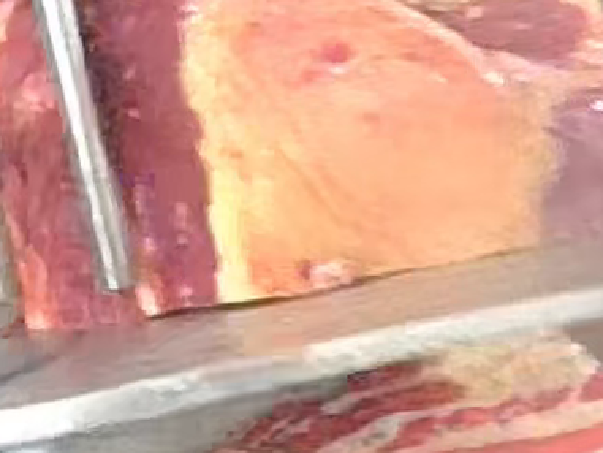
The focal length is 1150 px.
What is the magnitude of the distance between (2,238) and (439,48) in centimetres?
15.3

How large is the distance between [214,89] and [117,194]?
0.048 metres

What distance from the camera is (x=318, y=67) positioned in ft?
1.112

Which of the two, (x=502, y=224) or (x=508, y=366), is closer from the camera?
(x=502, y=224)

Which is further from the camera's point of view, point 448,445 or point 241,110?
point 448,445

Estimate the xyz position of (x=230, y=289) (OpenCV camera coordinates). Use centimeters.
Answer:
(-2.1, 1.9, 34.7)

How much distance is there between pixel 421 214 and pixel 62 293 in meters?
0.118

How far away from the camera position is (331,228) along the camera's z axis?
1.145 feet

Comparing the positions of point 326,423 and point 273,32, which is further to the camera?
point 326,423

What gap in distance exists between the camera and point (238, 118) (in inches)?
13.18

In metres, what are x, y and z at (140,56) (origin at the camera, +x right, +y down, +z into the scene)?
(-0.047, -0.050, 0.350)

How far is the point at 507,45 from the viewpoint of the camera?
37.6cm

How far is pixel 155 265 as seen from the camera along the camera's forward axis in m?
0.359

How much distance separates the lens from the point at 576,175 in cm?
37.6

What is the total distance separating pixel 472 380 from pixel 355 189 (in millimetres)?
207

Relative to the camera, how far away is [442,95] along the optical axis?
355 millimetres

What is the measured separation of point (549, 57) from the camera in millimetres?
379

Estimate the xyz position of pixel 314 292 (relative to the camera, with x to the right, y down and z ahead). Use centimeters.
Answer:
(0.4, 2.0, 35.3)

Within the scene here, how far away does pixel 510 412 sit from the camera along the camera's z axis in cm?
51.5

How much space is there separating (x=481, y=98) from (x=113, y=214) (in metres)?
0.118

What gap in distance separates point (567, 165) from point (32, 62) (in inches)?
6.75
